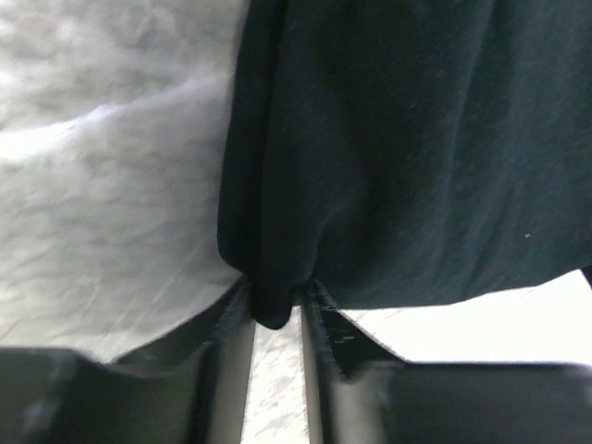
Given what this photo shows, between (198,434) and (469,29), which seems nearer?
(198,434)

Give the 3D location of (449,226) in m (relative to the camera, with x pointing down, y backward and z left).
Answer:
(0.002, -0.157, -0.058)

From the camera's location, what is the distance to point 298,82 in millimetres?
107

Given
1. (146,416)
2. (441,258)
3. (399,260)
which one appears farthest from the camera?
(441,258)

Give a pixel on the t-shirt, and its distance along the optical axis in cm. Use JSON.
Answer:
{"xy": [432, 136], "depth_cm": 12.2}

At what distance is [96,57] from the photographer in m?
0.088

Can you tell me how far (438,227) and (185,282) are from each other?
0.295ft

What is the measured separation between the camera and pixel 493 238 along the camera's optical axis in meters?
0.181

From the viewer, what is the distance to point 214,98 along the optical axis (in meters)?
0.106

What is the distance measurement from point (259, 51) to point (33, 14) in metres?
0.047

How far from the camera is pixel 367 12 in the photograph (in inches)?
4.00

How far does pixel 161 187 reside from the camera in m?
0.112

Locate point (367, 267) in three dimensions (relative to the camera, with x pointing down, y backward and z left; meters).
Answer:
(0.016, -0.143, -0.025)

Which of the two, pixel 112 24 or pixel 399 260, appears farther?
pixel 399 260

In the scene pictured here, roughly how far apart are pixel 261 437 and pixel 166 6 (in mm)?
222

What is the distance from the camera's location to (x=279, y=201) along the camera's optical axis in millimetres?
120

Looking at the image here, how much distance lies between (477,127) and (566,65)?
0.149 feet

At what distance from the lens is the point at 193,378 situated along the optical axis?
0.085 meters
